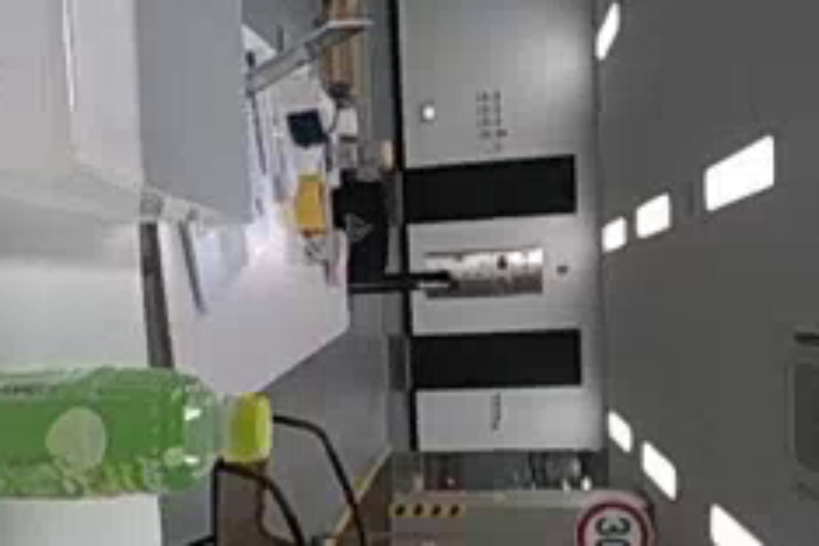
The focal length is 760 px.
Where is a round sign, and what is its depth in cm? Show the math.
Pixel: (614, 537)
Opposite edges: (579, 537), (656, 537)
Size in pixels = 656 - 579 = 77 px
Physical size ≈ 46.8 cm
Distance from the camera = focal length · physical size / size in pixels = 760 · 46.8 / 77 = 461.9 cm
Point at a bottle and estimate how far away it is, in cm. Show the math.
Pixel: (106, 432)
Opposite edges: (103, 369), (103, 495)
Size in pixels = 495 - 369 = 126 px
Physical size ≈ 5.9 cm
Distance from the camera = focal length · physical size / size in pixels = 760 · 5.9 / 126 = 35.6 cm
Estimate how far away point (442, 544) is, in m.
7.457
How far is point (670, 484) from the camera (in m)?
6.659
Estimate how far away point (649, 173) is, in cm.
716.7
